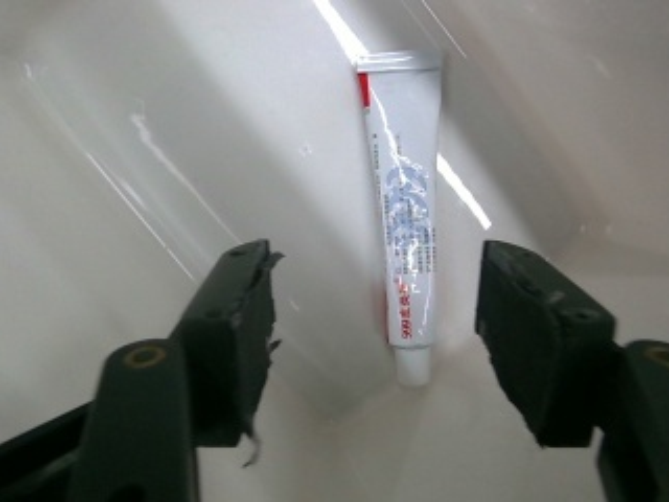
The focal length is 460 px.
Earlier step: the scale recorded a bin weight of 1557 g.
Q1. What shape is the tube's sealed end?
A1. Flat and straight

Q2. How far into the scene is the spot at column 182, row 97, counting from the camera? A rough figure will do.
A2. roughly 19 centimeters

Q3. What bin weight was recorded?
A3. 1557 g

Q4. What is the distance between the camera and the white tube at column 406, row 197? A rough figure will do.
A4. roughly 19 centimeters

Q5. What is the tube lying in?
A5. A white bin or basin

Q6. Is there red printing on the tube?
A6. Yes, there is

